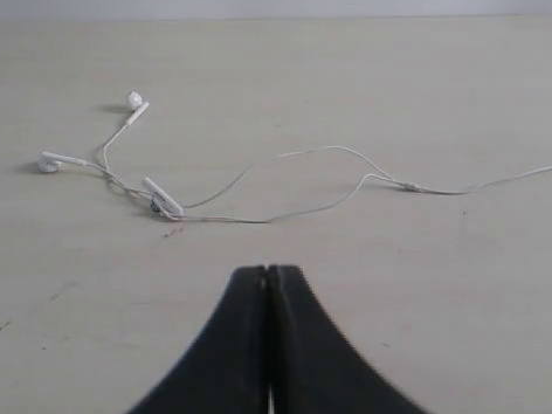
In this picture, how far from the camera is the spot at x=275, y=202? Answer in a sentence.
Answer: The estimated depth of the spot at x=275, y=202 from the camera is 15.6in.
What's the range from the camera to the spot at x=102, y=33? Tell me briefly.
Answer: The camera depth at the spot at x=102, y=33 is 23.6in.
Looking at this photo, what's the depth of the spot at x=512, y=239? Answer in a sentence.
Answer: The estimated depth of the spot at x=512, y=239 from the camera is 15.0in.
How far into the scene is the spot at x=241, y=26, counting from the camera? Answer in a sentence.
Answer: Looking through the camera, the spot at x=241, y=26 is about 24.8in away.
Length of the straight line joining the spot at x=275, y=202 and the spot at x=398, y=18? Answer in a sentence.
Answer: The Euclidean distance from the spot at x=275, y=202 to the spot at x=398, y=18 measures 14.6in.
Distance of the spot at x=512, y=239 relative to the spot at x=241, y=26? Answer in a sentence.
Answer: The vector from the spot at x=241, y=26 to the spot at x=512, y=239 has a length of 15.2in.
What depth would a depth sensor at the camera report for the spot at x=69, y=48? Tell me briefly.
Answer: Measured from the camera, the spot at x=69, y=48 is 22.4in away.
